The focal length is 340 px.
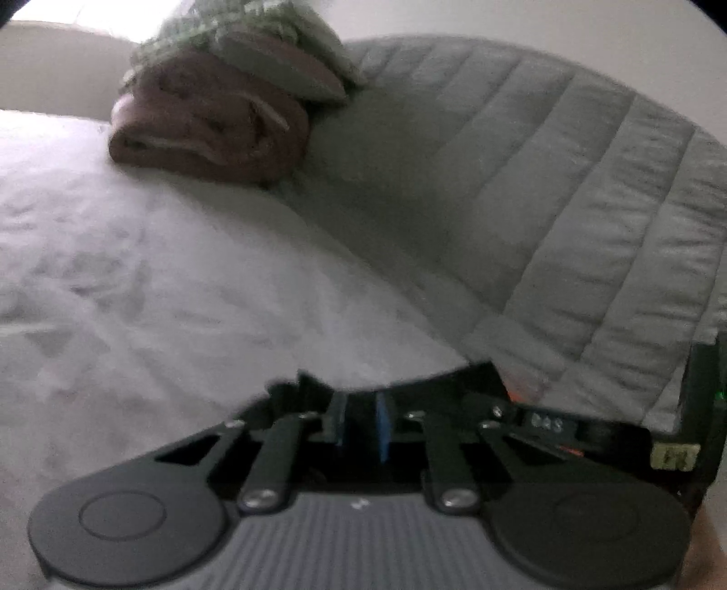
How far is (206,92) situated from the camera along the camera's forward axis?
0.620 m

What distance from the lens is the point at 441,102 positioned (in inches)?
25.64

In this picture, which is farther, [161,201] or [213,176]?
[213,176]

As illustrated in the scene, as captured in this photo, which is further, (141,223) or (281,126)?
(281,126)

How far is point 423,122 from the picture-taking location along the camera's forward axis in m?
0.660

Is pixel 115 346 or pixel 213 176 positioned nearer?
pixel 115 346

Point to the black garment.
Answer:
(473,377)

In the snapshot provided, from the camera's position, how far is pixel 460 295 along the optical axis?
521mm

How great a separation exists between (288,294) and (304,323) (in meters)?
0.057

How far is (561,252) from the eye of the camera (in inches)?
17.25

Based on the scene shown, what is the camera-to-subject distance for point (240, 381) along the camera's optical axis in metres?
0.239

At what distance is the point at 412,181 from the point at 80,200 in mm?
584

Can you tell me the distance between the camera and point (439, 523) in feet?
0.171

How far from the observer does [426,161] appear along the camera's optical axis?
0.620 metres

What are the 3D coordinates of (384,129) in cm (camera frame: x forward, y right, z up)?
(71.4, 5.7, 45.4)

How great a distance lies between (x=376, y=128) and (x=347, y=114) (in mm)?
141

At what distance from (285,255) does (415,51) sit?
0.771m

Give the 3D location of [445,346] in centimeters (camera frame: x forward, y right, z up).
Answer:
(46.2, 11.9, -3.6)
